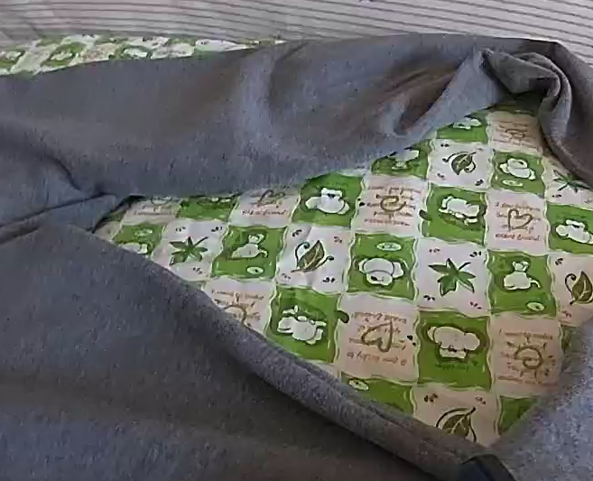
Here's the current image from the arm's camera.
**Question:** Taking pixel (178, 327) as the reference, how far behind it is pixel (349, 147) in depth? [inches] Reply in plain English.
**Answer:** Compared with pixel (178, 327), pixel (349, 147) is farther from the lens by 3.6 inches.

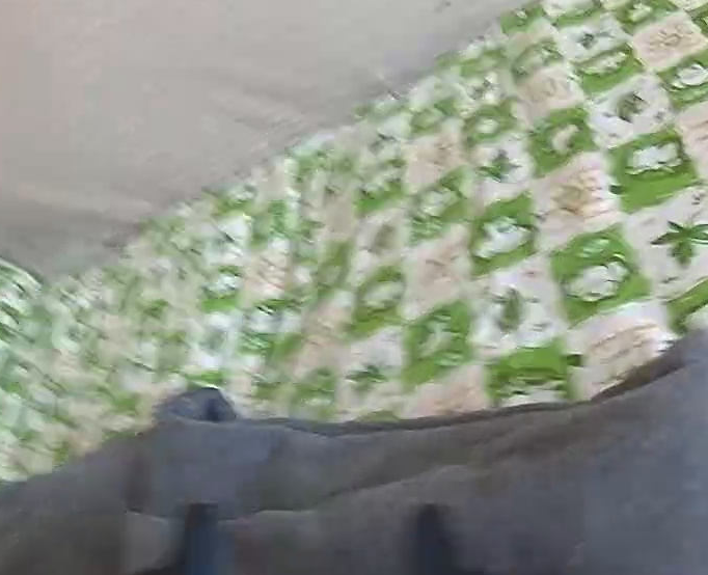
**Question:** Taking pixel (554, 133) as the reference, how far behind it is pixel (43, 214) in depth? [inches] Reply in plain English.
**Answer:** Compared with pixel (554, 133), pixel (43, 214) is farther from the lens by 14.6 inches.

